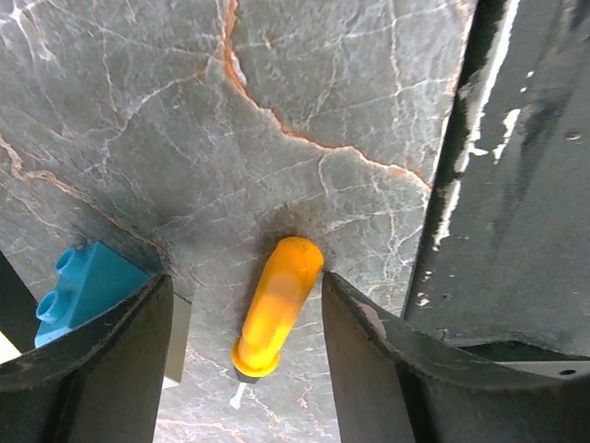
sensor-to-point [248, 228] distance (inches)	5.2
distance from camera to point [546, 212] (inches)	5.0
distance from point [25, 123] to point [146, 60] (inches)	1.5
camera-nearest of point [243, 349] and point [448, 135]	point [448, 135]
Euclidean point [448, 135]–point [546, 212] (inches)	1.6
